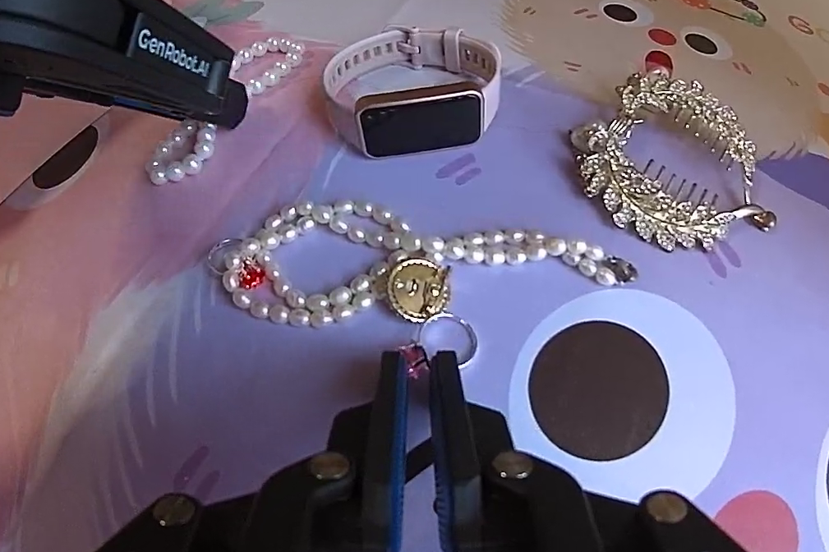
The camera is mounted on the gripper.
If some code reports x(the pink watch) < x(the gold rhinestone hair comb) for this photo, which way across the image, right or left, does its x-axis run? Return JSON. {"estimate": "right"}
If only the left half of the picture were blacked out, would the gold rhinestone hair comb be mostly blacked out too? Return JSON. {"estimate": "no"}
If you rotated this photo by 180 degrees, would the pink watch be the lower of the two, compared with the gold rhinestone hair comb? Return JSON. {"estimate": "yes"}
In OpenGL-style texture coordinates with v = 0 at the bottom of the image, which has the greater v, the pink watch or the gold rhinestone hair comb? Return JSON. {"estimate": "the pink watch"}
